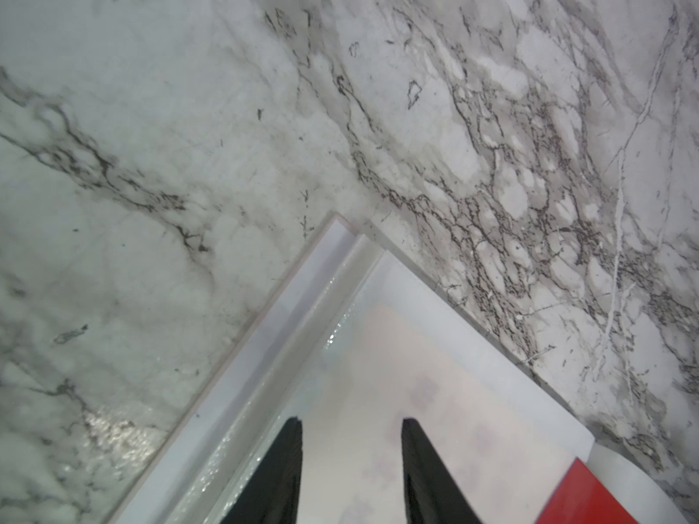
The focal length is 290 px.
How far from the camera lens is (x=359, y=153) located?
5.85 inches

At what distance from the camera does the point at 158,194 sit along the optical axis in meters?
0.118

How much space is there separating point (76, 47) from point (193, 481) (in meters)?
0.163

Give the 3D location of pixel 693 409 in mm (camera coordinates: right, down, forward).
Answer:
(255, 103, 217)

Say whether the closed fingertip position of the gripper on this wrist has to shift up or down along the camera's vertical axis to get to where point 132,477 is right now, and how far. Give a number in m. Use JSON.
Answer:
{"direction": "down", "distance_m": 0.023}

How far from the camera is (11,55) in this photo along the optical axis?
0.345 feet

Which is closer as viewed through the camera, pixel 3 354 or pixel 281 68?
pixel 3 354

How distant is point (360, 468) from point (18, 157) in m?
0.174

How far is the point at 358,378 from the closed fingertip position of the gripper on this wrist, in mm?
41

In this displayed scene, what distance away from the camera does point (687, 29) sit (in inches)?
10.18

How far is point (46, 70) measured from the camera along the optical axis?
0.108m

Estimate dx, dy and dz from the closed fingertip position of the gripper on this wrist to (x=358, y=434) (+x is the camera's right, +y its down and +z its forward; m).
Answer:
(0.005, 0.021, 0.037)

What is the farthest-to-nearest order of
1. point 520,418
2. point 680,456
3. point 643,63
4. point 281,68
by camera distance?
point 643,63
point 680,456
point 520,418
point 281,68

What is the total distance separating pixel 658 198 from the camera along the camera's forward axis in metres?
0.225

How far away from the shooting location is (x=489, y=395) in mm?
154

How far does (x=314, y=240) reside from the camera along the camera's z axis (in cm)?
13.7

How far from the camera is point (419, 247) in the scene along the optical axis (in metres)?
0.156

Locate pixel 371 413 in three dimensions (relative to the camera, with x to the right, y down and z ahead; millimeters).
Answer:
(10, 65, 134)

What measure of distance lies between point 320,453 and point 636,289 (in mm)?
238

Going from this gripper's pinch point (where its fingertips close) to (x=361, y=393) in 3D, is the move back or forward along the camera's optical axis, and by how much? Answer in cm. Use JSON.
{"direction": "forward", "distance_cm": 3.9}

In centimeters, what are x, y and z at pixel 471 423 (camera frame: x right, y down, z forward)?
(6.2, 7.7, 14.8)

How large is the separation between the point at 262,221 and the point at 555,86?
0.211 m

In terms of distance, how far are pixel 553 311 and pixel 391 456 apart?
0.129m

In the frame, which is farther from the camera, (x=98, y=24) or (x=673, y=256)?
(x=673, y=256)

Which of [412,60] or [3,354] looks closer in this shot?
[3,354]

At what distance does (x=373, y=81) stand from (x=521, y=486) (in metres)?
0.214

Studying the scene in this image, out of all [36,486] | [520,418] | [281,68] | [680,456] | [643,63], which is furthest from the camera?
[643,63]
